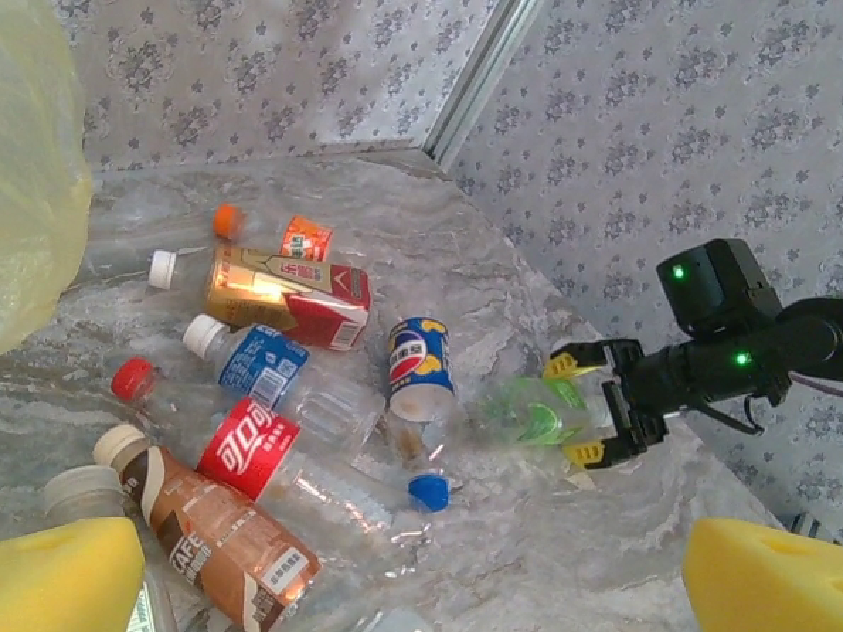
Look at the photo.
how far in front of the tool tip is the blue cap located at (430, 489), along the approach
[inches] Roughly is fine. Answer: 10 in.
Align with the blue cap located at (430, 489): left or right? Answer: Right.
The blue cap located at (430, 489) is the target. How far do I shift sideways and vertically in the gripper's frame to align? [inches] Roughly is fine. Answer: 1 in right, then 8 in down.
